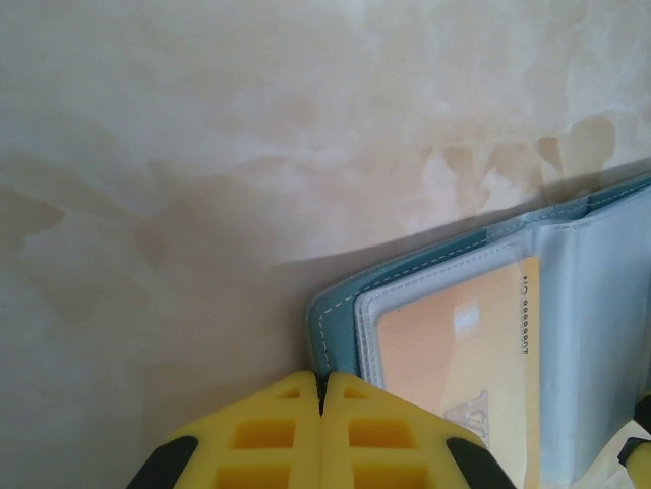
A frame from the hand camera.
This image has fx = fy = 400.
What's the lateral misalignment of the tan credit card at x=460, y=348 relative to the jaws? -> right by 3.6 centimetres
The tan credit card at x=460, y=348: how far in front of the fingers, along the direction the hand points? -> 1.3 centimetres
